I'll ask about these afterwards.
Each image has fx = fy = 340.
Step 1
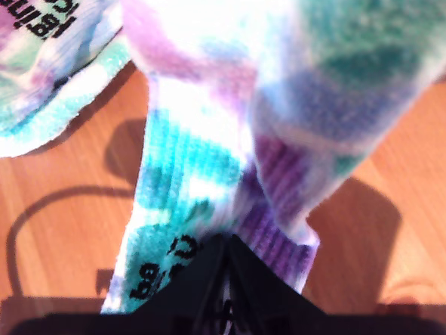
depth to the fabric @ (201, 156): 4 in.
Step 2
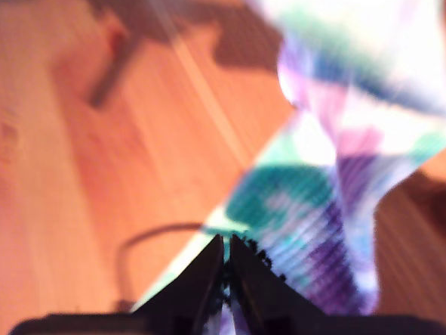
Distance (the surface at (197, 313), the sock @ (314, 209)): 3 in.
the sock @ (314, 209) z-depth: 6 in.
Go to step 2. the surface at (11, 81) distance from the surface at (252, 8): 7 in.
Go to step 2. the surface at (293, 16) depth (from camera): 7 in.
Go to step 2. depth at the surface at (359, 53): 6 in.
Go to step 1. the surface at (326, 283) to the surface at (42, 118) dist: 5 in.
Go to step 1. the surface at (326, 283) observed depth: 5 in.
